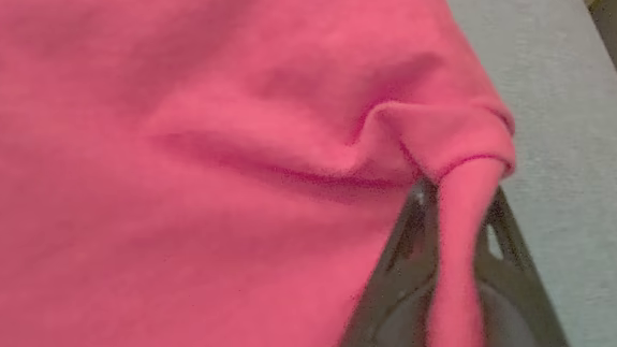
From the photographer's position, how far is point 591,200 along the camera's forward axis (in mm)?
194

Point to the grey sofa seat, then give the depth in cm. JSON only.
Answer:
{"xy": [575, 76], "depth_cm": 23.1}

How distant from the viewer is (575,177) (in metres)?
0.197

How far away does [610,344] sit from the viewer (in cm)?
16.4

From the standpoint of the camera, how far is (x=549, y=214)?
184 millimetres

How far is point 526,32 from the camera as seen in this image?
240mm

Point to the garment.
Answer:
[83, 149]
